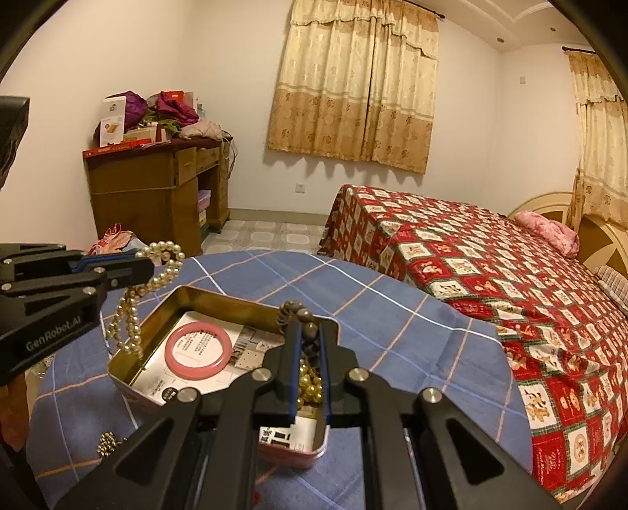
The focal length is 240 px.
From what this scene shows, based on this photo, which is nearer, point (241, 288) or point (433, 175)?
point (241, 288)

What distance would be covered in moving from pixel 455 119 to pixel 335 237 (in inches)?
77.07

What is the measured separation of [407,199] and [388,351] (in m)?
1.080

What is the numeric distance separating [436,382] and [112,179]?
1421 millimetres

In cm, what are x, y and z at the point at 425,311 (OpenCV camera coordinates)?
(18.4, 6.8, 33.7)

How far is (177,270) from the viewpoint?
16.7 centimetres

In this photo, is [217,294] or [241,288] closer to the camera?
[217,294]

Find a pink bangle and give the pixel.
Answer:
[198, 349]

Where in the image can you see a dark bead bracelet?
[294, 310]

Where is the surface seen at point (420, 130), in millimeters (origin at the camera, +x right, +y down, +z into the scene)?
(1078, -1304, 1830)

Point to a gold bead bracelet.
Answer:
[310,387]

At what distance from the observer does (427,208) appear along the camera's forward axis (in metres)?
1.085

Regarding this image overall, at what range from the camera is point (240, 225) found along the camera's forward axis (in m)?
2.150

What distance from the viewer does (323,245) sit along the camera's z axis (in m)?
1.612

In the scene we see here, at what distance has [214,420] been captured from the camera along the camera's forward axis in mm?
61

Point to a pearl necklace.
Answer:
(157, 283)

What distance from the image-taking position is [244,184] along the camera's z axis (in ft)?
6.938

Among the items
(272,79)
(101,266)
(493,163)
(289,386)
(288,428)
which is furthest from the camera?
(493,163)

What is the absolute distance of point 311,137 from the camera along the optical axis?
1.876 meters

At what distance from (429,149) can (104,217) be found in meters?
2.714

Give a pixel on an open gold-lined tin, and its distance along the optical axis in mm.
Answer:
(219, 298), 269 mm

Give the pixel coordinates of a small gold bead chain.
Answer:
[106, 443]

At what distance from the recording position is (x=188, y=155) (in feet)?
3.348
